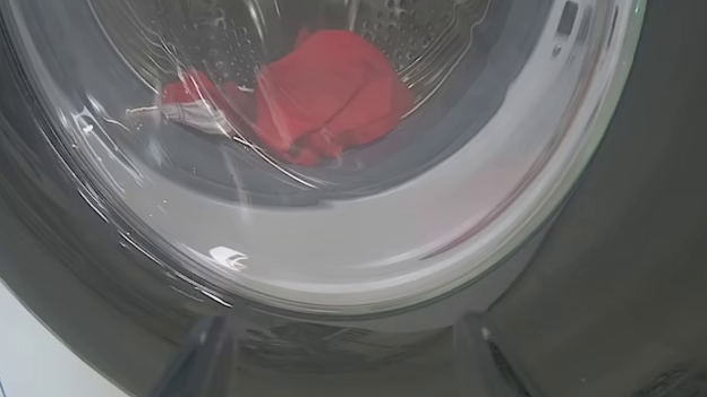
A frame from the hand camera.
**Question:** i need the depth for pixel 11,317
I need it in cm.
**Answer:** 44.8

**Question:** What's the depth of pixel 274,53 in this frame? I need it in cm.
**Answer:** 44.9

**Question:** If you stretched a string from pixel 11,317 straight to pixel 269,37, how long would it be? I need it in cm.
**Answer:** 31.4

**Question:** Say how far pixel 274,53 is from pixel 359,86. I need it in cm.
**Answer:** 7.1

